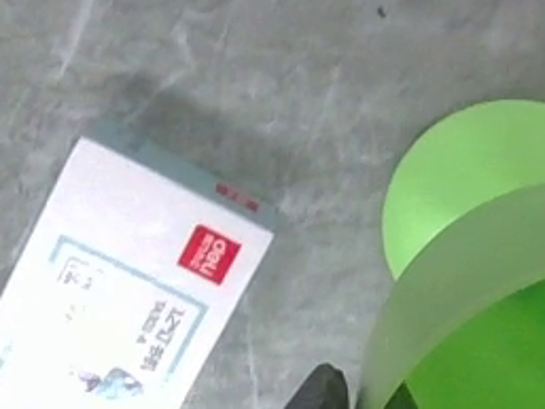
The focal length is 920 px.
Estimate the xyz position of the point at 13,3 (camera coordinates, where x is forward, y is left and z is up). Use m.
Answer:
(0.261, 0.068, 0.053)

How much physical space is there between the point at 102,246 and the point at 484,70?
4.60 inches

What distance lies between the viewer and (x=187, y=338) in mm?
246

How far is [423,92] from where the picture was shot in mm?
263

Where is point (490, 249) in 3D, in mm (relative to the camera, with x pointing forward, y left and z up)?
(124, -30, -6)

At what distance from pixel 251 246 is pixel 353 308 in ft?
0.166

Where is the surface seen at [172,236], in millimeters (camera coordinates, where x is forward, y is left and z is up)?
(240, 25, -9)

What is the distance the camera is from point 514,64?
0.261 m

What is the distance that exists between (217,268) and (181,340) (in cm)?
2.2

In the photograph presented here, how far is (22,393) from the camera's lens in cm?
24.9

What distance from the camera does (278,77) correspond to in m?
0.264

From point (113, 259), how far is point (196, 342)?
0.030m

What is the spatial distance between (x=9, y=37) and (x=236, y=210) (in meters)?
0.080

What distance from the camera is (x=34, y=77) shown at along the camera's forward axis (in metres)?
0.265

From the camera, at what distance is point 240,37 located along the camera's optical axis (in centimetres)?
26.1

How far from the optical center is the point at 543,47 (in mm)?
260

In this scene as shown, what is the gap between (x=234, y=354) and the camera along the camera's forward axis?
280 millimetres
